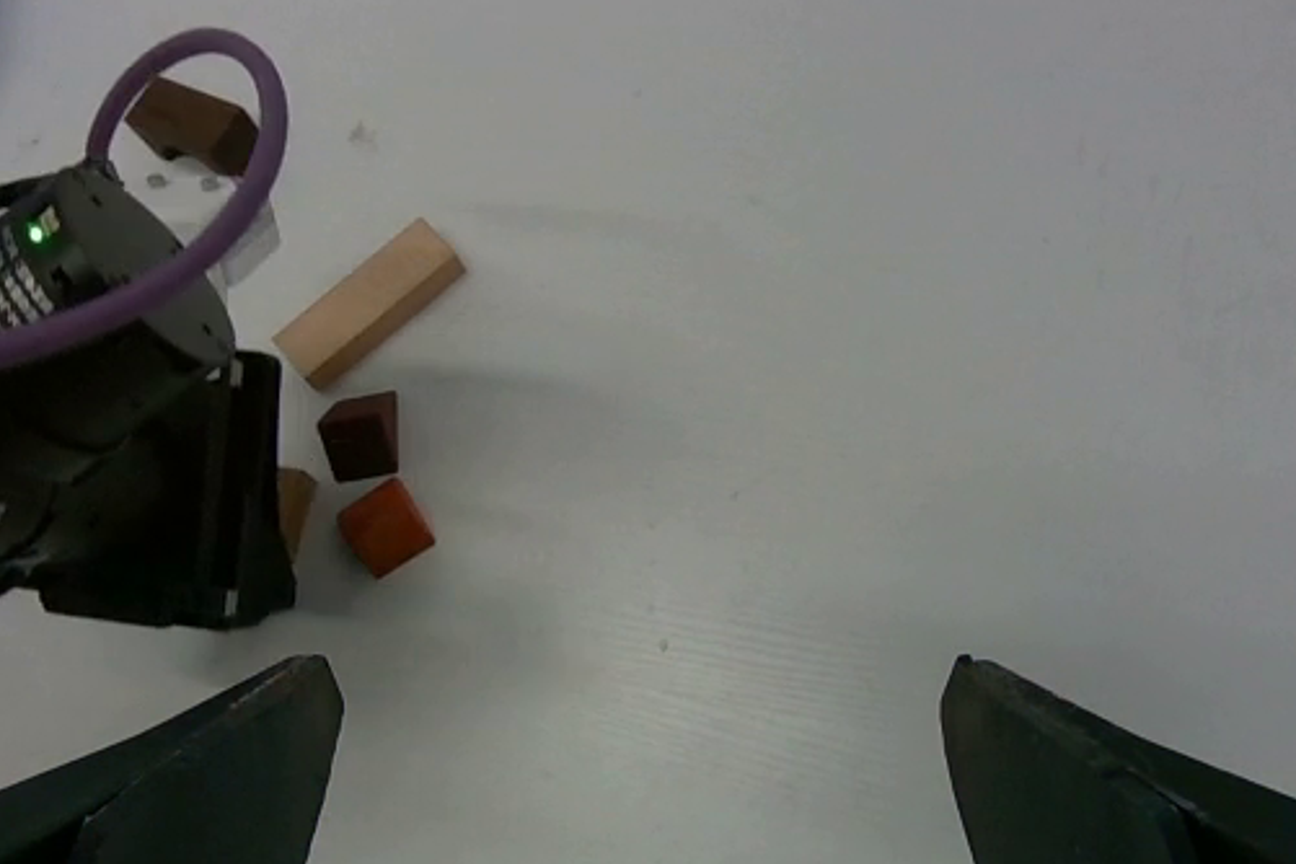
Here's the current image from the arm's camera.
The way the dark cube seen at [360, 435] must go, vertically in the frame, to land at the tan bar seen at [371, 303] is up.
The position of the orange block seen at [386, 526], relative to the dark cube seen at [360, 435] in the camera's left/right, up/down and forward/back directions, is 1 cm right, 4 cm down and 1 cm back.
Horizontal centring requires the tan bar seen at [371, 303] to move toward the right.
